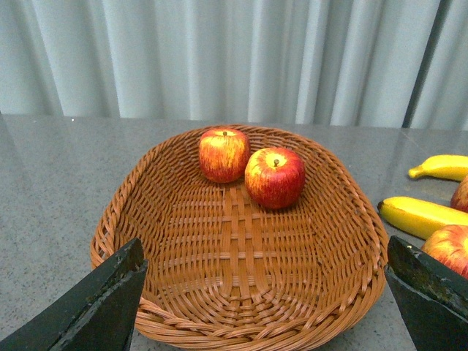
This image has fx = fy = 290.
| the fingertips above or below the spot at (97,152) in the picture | below |
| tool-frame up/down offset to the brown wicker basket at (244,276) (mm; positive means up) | -138 |
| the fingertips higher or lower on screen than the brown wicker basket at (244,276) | higher |
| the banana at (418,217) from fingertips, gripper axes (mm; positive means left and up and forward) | -195, -127, 178 |
